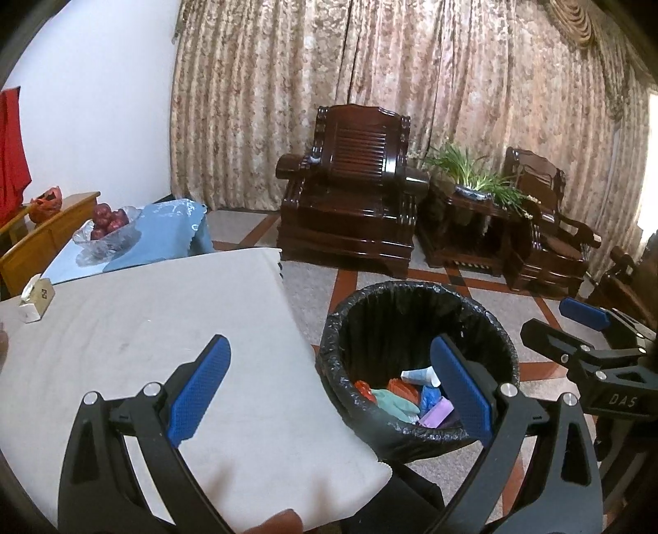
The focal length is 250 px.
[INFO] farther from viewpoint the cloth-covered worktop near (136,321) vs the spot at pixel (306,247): the spot at pixel (306,247)
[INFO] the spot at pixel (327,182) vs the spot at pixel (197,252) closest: the spot at pixel (197,252)
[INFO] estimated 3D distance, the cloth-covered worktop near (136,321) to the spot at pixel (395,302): 0.52 metres
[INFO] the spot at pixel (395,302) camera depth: 0.49 metres
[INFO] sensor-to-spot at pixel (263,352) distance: 0.37 metres
